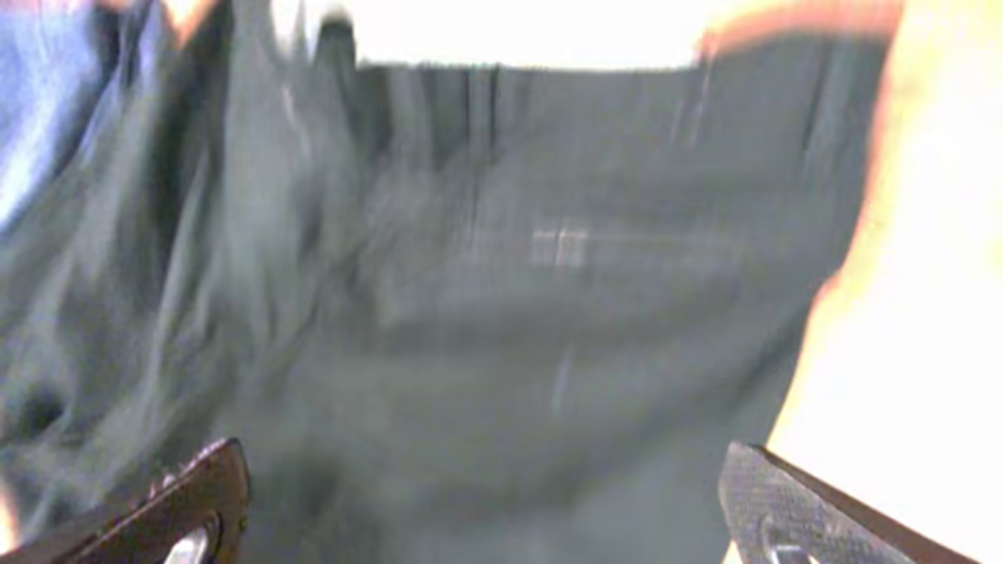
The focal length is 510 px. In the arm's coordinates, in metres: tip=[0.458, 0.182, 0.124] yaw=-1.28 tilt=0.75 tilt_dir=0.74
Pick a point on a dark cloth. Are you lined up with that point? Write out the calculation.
Dark cloth: pixel (447, 276)
Going straight down, the gripper lands at: (617, 430)
Error right in the image ≈ -0.084 m
Error up in the image ≈ 0.075 m
Image right, in the arm's axes = (cos(yaw), sin(yaw)) = (cos(-1.28), sin(-1.28)) = (0.287, -0.958)
Image up, in the arm's axes = (-sin(yaw), cos(yaw)) = (0.958, 0.287)
Move = error right * image right + error up * image up = -0.084 * (0.287, -0.958) + 0.075 * (0.958, 0.287) = (0.048, 0.102) m
Goal = tip + move = (0.458, 0.182) + (0.048, 0.102) = (0.506, 0.284) m
Length of the move = sqrt(0.048^2 + 0.102^2) = 0.113 m
Lined up (within 0.02 m)? 0.113 >= 0.02, so no
